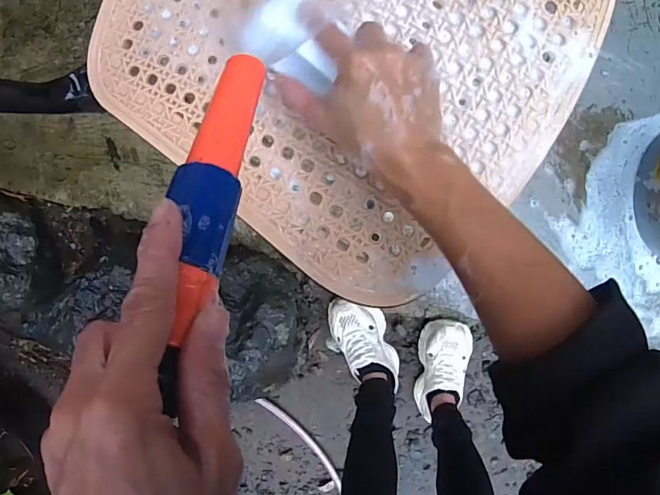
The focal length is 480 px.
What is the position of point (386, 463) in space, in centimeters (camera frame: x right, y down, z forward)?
(10.3, 35.1, 72.6)

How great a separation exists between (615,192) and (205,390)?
86.6cm

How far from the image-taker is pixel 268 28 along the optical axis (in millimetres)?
312

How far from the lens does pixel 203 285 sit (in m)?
0.17

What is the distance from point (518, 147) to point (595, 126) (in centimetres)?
54.2

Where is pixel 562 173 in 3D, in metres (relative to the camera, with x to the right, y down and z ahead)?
(0.419, -0.140, 0.771)

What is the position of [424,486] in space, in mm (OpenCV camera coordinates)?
(267, 609, 1112)

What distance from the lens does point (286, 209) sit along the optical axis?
1.193 feet

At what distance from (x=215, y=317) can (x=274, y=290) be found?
63.5 cm

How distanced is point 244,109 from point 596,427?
22.1 cm

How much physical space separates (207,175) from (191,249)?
1.31 inches

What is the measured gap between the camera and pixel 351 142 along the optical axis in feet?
0.95

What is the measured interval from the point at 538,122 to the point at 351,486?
605mm

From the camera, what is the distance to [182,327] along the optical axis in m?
0.16

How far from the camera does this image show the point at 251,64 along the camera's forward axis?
217 mm

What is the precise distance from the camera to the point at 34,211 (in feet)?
2.85

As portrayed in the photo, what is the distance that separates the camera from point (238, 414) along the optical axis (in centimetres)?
108.0

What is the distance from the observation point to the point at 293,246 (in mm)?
366
